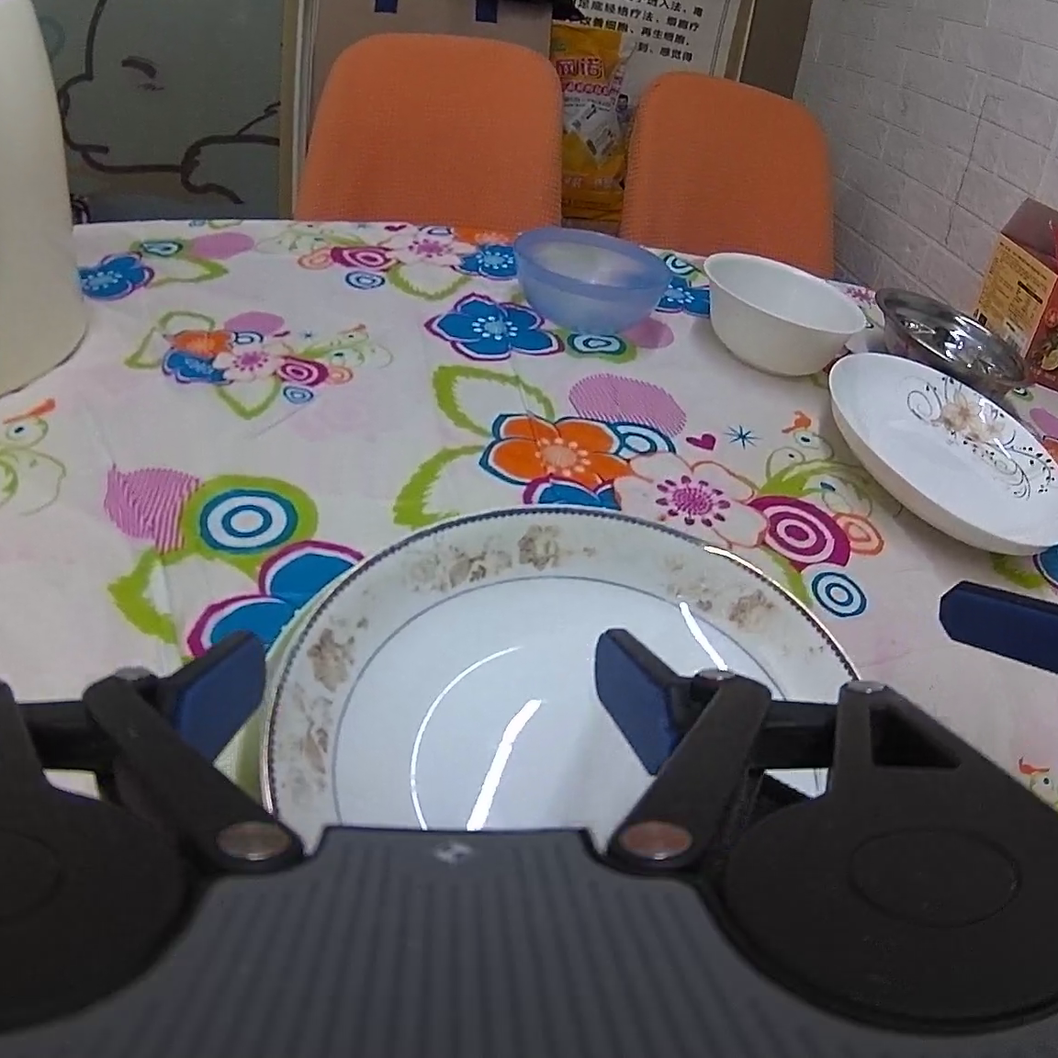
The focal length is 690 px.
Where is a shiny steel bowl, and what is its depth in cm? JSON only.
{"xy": [924, 313], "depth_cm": 45.2}
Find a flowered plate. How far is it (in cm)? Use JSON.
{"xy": [434, 695], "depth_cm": 19.8}
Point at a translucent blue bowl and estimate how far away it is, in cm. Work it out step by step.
Pixel: (572, 288)
Opposite edges: (517, 264), (658, 299)
Apparent size = √((658 - 517)² + (299 - 264)²) = 145 px
Real size ≈ 8.5 cm
Distance = focal length · real size / apparent size = 690 · 8.5 / 145 = 40.4 cm
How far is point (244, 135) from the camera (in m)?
1.33
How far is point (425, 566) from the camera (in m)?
0.21
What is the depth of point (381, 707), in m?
0.19
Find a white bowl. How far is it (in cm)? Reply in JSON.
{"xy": [786, 321], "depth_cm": 36.1}
